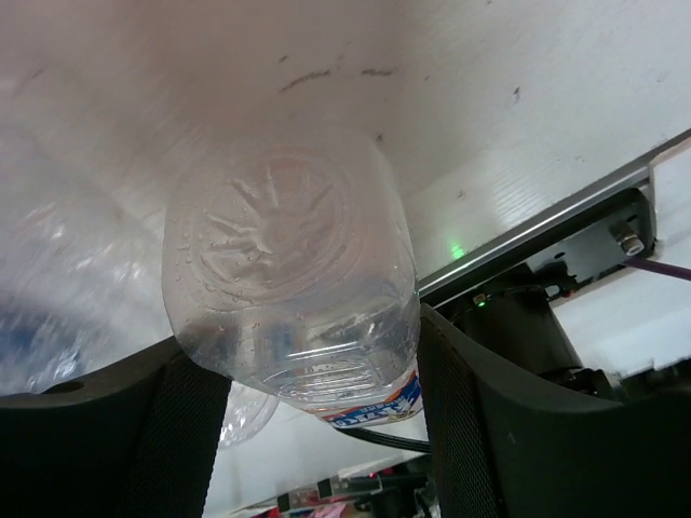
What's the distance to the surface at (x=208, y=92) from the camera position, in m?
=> It's 0.121 m away.
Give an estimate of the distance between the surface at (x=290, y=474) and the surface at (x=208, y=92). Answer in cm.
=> roughly 66.9 cm
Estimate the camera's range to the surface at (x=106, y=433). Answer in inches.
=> Its depth is about 2.6 in.
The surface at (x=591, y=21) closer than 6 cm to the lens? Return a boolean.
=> false
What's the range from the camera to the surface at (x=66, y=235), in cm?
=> The depth is 15.1 cm.
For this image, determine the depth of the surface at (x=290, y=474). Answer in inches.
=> I'd estimate 26.3 in.
